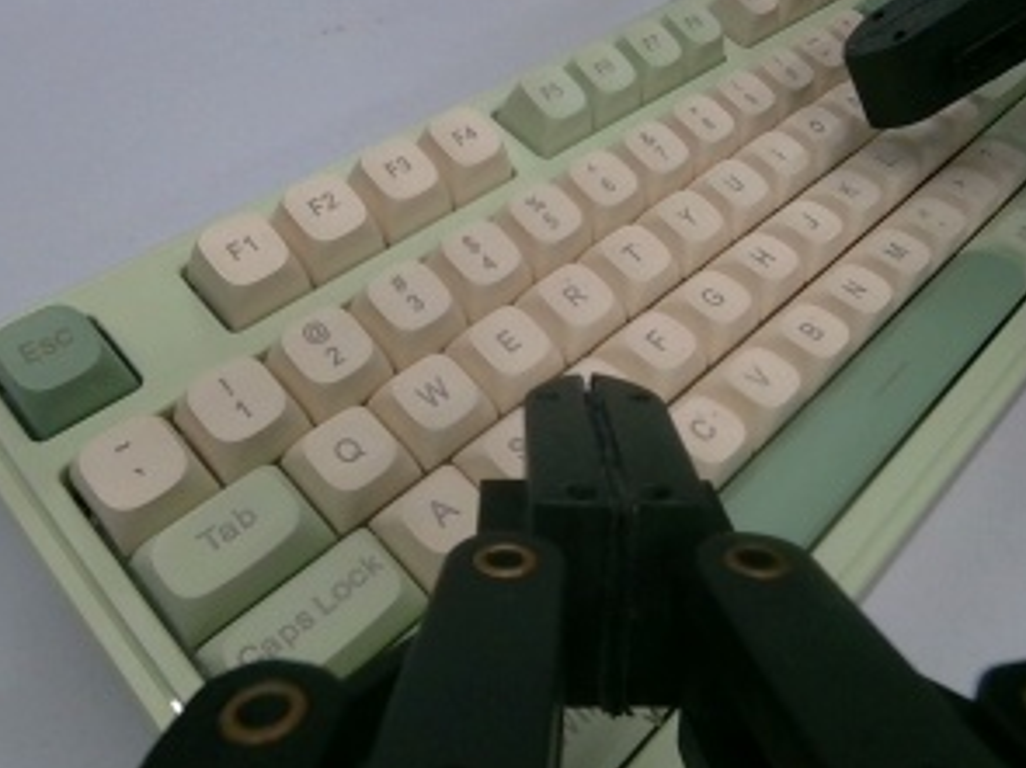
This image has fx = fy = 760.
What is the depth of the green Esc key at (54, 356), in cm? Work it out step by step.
Actual size ≈ 2.0 cm
Endpoints: (29, 312), (87, 415)
Apparent size = sqrt((87 - 29)^2 + (415 - 312)^2) = 118 px
Depth = focal length * actual size / apparent size = 760 * 2.0 / 118 = 12.9 cm
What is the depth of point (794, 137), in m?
0.196
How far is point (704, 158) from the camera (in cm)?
18.7
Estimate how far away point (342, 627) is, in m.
0.113
